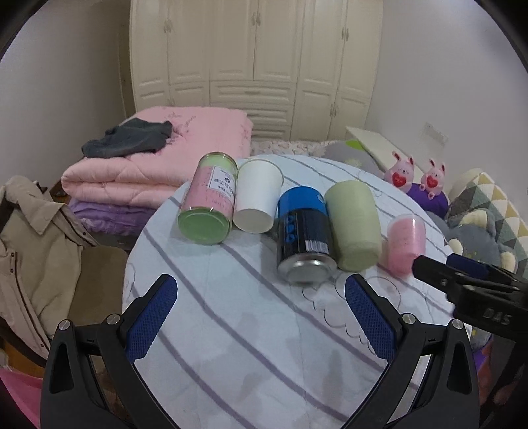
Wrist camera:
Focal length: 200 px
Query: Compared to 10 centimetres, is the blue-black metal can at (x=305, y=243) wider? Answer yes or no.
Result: No
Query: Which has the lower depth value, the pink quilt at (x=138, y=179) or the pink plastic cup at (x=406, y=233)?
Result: pink plastic cup
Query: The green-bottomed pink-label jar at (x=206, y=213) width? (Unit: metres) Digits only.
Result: 0.060
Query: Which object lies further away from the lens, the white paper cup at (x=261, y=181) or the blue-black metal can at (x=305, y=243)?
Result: white paper cup
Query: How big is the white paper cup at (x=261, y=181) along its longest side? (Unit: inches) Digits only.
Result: 4.2
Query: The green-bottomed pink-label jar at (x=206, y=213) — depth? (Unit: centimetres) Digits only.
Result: 22.4
